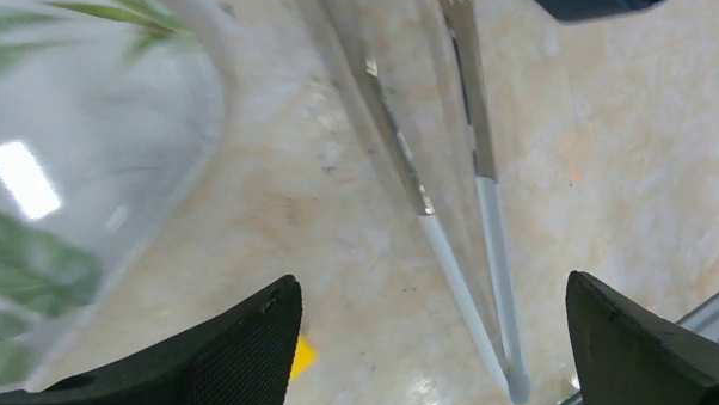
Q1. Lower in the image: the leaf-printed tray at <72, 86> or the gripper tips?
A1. the gripper tips

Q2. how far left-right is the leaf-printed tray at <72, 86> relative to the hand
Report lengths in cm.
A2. left by 14.0 centimetres

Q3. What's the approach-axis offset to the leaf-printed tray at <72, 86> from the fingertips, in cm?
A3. 8.5 centimetres

